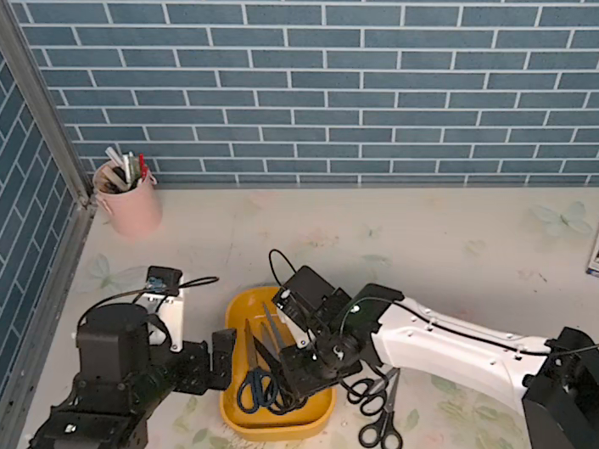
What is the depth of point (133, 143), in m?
1.187
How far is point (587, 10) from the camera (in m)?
0.979
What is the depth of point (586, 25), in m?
1.002
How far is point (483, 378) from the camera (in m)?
0.576
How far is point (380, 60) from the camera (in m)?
1.050
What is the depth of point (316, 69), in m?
1.062
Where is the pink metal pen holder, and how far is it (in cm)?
(136, 212), 109.8 cm
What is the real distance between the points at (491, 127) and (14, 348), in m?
0.919
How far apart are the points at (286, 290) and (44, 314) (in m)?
0.596
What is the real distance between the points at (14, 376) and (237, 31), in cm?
67.1
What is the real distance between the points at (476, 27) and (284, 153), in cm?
42.7
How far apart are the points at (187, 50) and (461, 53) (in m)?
0.455
